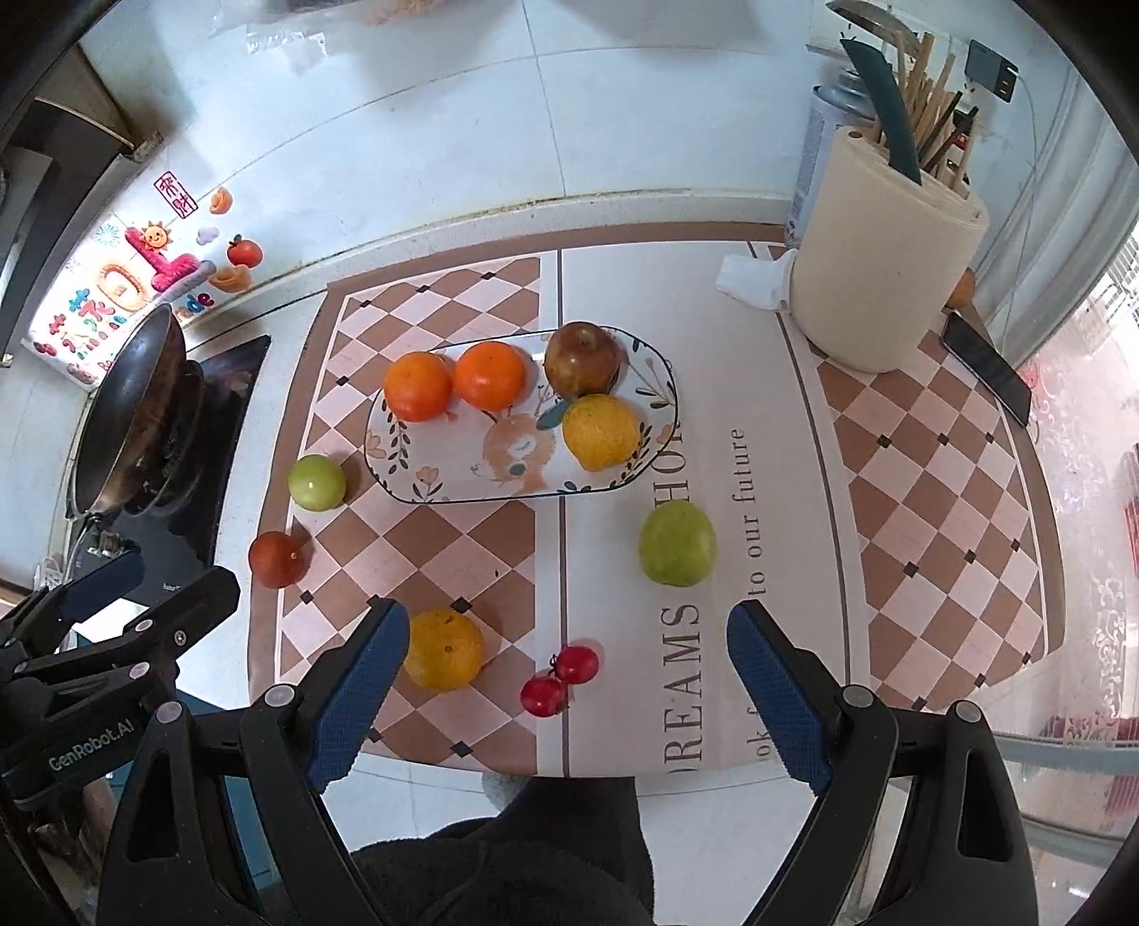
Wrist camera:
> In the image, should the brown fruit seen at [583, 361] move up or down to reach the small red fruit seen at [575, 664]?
down
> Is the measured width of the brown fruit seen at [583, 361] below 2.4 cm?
Nope.
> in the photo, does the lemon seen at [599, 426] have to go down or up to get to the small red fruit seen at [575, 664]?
down
